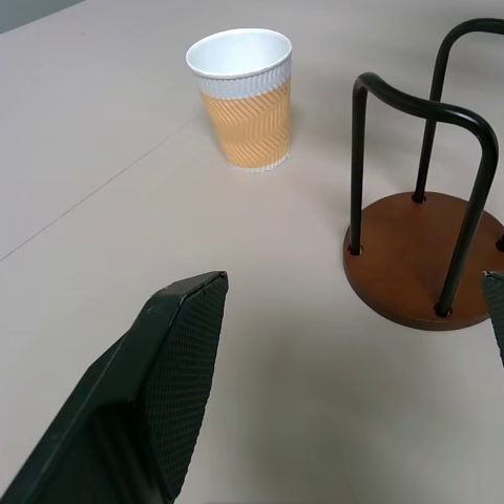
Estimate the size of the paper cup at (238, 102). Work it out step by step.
True span ≈ 10.2 cm
Edge pixels: (238, 29), (238, 167)
Span in pixels = 167 − 29 = 138 px
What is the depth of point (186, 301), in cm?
7.7
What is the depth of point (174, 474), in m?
0.070
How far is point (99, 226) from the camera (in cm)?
29.5
